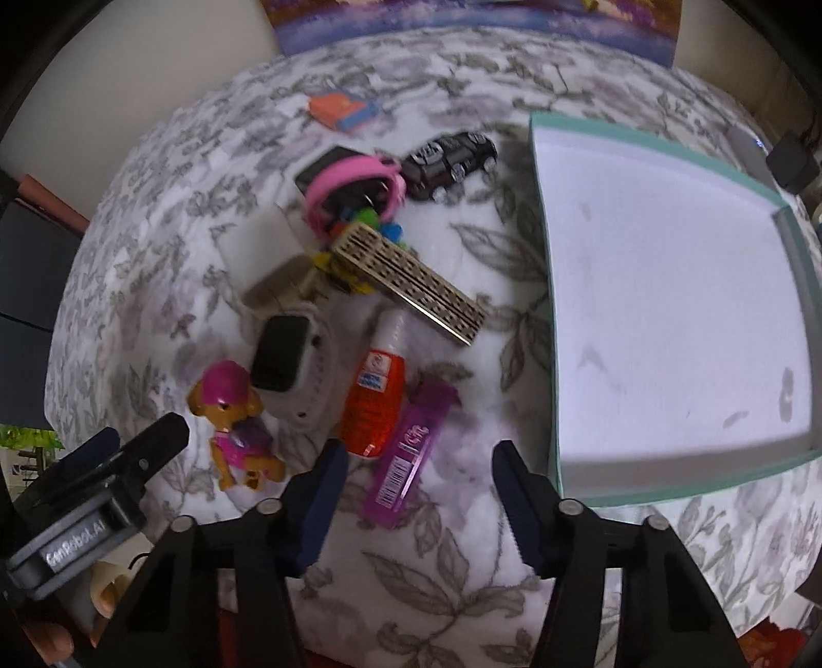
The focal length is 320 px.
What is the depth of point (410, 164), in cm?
16.3
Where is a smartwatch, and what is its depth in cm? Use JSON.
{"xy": [295, 365], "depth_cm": 12.9}
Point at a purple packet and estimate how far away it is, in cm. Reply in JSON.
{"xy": [408, 460], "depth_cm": 14.8}
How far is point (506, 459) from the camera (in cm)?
10.0
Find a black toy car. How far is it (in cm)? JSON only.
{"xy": [449, 159], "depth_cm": 16.2}
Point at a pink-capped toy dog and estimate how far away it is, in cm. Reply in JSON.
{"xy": [234, 421], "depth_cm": 16.0}
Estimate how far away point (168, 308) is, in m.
0.215
